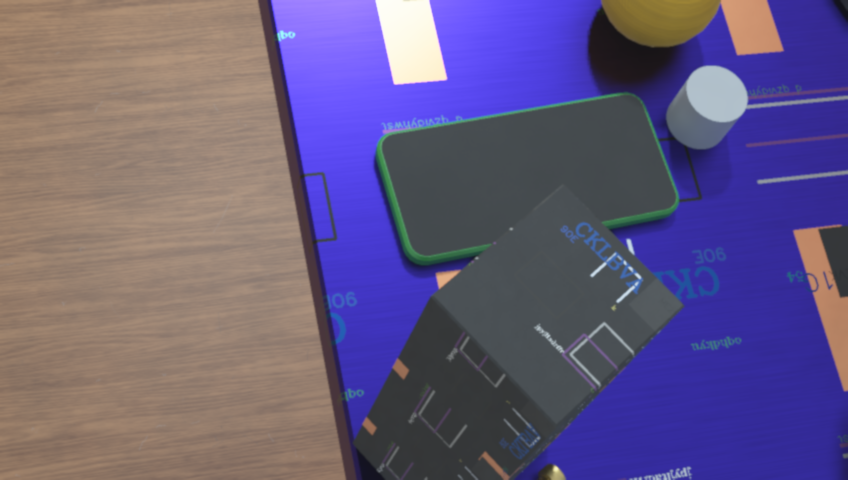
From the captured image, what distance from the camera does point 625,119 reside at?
76.3cm

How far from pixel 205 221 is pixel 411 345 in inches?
40.68

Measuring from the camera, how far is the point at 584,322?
0.514 meters

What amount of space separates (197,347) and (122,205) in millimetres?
175

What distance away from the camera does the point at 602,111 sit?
0.762 metres

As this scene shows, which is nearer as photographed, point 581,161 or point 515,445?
point 515,445

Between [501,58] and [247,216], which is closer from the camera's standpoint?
[501,58]

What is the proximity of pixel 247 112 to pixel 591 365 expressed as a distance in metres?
1.151

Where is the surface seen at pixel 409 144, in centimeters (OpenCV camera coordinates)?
(-0.7, -4.8, 73.3)

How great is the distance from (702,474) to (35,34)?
3.652 ft

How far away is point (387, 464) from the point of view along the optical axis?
0.654 meters

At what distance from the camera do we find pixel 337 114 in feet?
2.432

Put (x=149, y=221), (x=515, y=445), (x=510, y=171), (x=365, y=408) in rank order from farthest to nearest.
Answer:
(x=149, y=221)
(x=510, y=171)
(x=365, y=408)
(x=515, y=445)

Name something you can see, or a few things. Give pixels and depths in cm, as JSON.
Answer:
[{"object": "phone", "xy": [517, 168], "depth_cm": 73.9}, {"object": "cylinder", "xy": [706, 107], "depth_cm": 74.9}]

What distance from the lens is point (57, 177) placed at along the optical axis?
1.542m

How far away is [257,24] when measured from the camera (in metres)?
1.663

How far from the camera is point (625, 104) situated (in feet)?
2.516

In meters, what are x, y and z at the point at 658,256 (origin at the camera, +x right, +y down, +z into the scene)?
(0.119, 0.008, 0.744)
